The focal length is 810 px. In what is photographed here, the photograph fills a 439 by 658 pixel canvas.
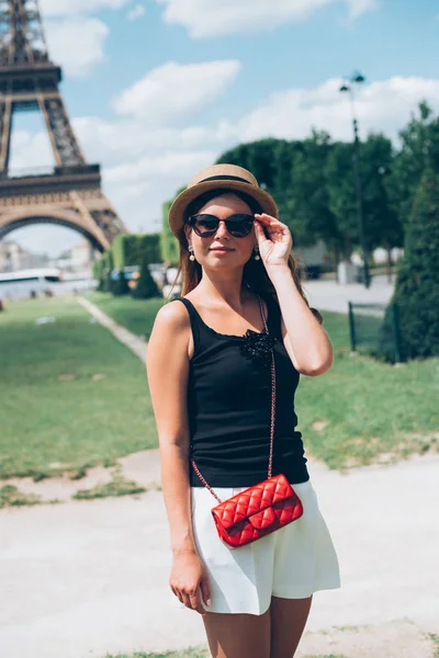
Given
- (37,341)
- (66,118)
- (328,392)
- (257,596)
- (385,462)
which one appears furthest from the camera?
(66,118)

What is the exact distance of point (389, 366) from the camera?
11.1m

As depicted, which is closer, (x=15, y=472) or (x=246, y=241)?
(x=246, y=241)

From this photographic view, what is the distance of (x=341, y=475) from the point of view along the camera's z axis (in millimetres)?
6621

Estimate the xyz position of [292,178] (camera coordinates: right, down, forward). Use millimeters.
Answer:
(4014, -8299, 44781)

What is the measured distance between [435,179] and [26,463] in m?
7.53

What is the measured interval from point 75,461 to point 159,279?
50865mm

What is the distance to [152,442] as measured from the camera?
8375mm

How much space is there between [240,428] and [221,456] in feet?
0.32

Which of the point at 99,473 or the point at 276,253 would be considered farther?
the point at 99,473

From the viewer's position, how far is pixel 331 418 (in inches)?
331

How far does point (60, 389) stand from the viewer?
40.8 feet

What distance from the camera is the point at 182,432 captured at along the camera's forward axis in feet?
7.45

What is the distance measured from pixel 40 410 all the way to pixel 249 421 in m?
8.83

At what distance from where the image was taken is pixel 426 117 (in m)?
30.8

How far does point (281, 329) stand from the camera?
93.7 inches

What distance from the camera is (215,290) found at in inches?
93.9

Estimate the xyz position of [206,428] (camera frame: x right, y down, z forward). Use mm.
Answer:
(-35, 273, 2236)

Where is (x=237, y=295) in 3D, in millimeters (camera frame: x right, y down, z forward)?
(54, -99, 2418)

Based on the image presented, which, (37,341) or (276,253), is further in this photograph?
(37,341)

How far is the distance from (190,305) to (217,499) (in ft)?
1.78

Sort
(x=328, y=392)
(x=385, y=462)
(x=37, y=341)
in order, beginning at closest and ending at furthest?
(x=385, y=462) < (x=328, y=392) < (x=37, y=341)

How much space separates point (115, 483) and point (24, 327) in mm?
22132
